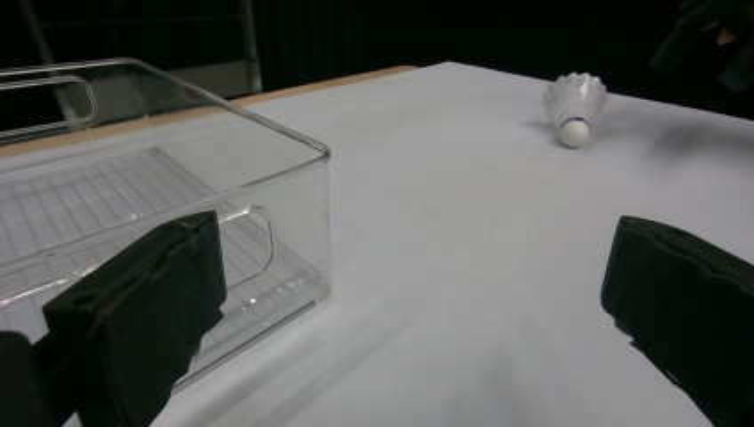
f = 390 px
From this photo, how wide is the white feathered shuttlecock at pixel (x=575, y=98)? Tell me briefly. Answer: roughly 5.9 cm
